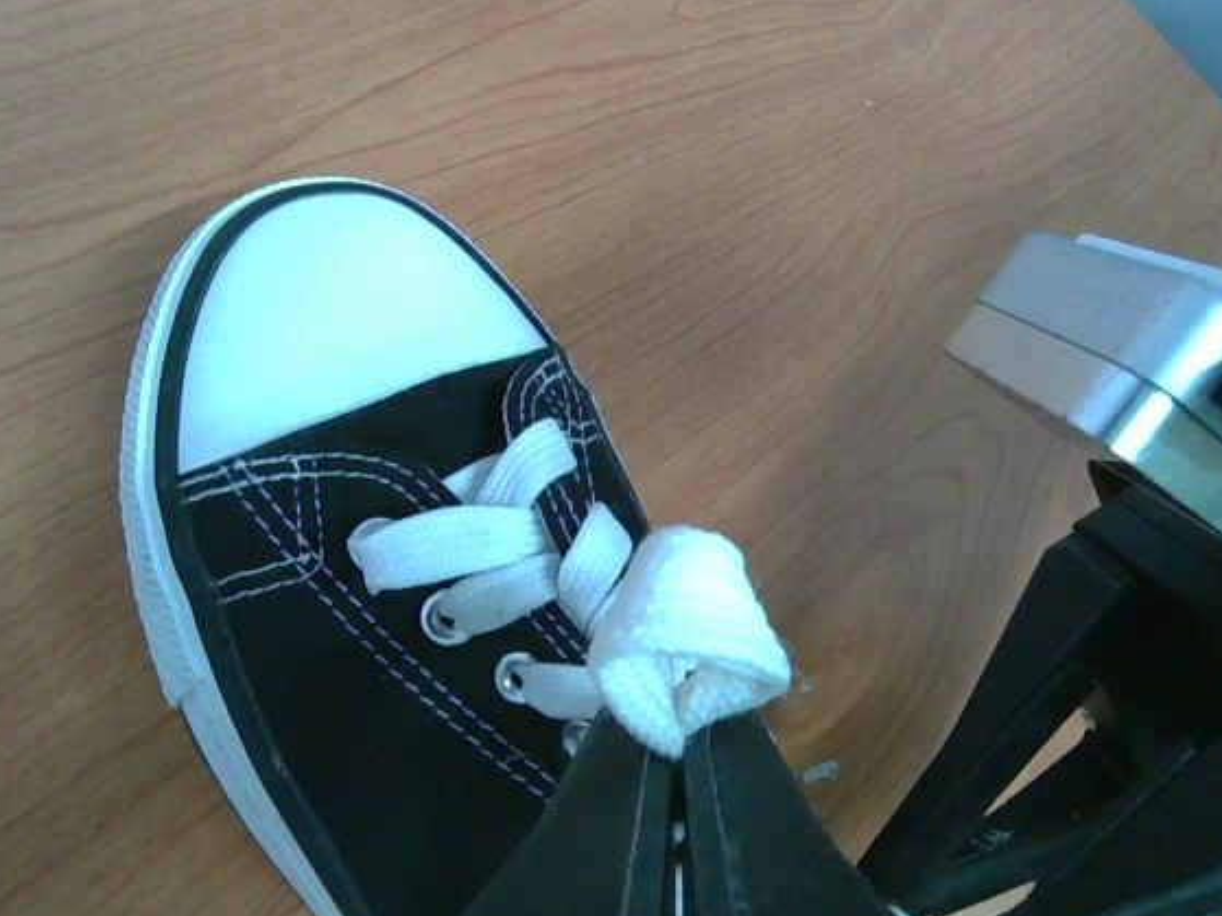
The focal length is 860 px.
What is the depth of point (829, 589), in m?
0.227
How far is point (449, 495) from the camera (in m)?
0.148
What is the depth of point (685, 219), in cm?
26.2
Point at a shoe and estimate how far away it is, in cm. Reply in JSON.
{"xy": [388, 534], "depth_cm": 13.5}
